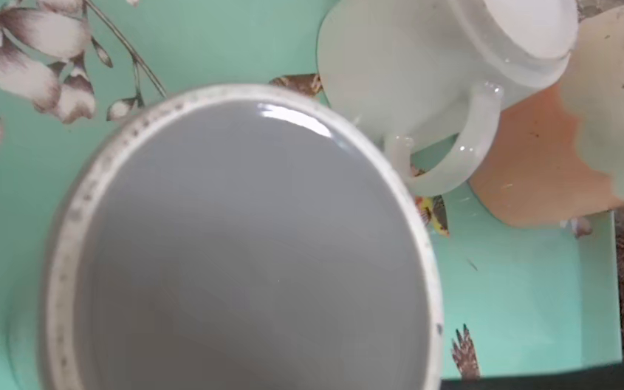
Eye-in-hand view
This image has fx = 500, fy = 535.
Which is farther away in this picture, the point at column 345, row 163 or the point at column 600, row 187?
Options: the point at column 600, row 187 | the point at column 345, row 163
the point at column 600, row 187
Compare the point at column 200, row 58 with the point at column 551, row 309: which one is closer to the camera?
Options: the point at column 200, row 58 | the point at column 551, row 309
the point at column 200, row 58
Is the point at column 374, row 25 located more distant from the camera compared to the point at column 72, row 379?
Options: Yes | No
Yes
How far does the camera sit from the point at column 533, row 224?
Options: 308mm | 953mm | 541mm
308mm
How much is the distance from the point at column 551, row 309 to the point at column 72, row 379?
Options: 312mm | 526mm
312mm
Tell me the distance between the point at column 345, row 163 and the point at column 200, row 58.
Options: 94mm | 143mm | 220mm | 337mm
143mm
